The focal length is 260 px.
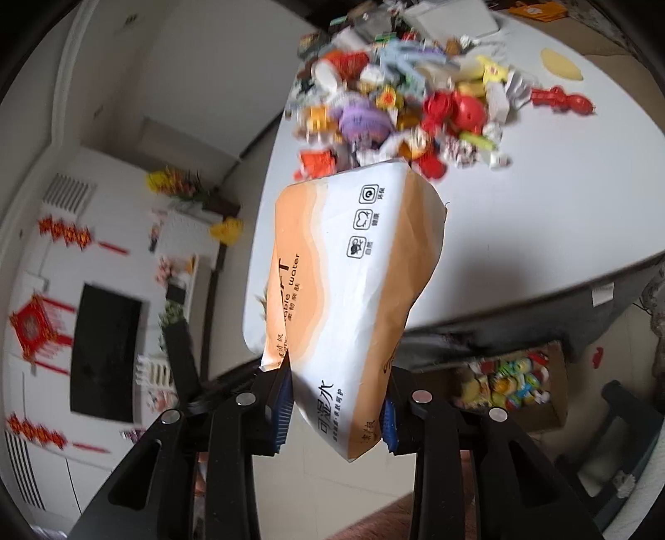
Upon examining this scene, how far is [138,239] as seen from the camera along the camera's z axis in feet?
6.89

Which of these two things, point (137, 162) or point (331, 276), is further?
point (137, 162)

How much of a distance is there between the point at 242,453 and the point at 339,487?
4.612 feet

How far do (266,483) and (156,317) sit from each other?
185.4cm

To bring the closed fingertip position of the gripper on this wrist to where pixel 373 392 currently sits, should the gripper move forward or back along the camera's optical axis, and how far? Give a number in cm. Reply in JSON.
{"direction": "back", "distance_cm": 4.9}

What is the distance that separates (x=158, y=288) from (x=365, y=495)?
253.3 cm

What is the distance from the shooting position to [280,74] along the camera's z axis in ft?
7.77

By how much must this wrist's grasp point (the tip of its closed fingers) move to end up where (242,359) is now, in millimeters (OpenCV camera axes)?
(-760, 543, 1810)

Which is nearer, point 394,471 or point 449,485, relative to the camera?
point 449,485

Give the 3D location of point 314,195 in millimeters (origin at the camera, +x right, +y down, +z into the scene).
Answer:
(-8, -37, 97)

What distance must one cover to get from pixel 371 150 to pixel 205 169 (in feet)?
15.00

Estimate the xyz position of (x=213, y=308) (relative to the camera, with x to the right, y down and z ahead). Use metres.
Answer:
(-1.374, 0.218, 2.649)

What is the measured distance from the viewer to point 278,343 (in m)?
0.11

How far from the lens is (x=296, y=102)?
73.2 cm

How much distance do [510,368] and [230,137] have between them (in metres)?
4.27

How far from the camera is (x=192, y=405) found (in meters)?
0.19

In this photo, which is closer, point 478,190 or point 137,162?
point 478,190

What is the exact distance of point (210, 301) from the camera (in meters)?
2.63

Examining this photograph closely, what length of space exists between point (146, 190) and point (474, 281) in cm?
328.2

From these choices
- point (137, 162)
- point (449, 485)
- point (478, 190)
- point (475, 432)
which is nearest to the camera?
point (449, 485)

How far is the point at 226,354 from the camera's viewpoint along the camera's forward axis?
7.128ft

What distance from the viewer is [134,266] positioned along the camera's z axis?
2.03 metres

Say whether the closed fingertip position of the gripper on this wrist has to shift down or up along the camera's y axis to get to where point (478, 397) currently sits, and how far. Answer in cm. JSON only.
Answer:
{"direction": "down", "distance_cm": 33.1}

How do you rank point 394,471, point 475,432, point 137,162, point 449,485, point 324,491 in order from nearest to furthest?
point 449,485, point 475,432, point 394,471, point 324,491, point 137,162

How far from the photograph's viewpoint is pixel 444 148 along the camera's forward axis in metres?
0.27

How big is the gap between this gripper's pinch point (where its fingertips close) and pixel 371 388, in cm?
5.0

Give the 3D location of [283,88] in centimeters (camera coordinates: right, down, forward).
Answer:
(-68.6, -265.8, 256.8)
